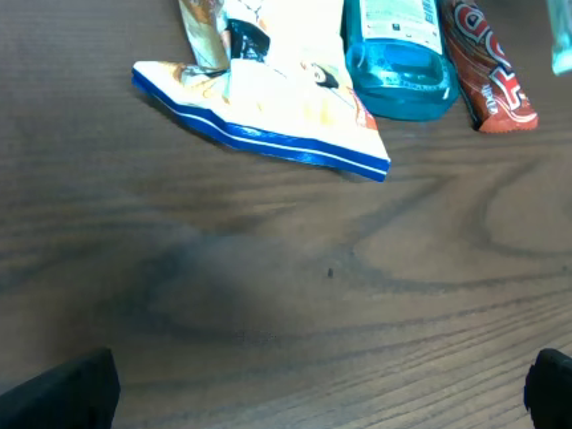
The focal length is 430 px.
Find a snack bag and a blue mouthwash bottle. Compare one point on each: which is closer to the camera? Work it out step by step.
Snack bag: at (266, 98), depth ≈ 20.0 cm
Blue mouthwash bottle: at (401, 68), depth ≈ 27.3 cm
Depths: 20.0 < 27.3
Answer: snack bag
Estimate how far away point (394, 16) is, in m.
0.283
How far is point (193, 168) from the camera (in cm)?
23.9
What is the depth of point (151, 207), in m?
0.224
